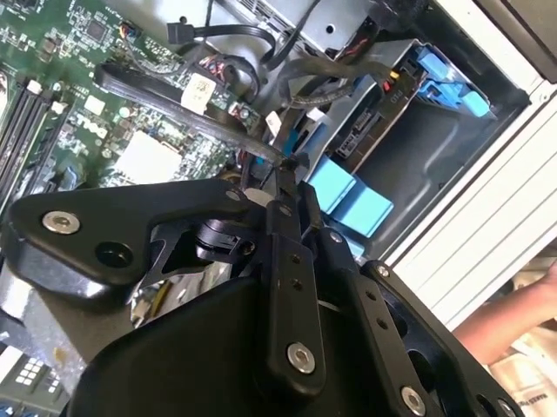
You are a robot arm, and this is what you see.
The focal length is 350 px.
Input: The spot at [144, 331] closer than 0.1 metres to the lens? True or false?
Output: True
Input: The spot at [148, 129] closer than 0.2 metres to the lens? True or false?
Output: False
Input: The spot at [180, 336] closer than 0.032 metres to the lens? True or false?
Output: False
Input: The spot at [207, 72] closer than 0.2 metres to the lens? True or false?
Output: False
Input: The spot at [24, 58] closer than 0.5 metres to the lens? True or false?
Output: True
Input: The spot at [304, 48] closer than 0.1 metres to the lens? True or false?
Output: False
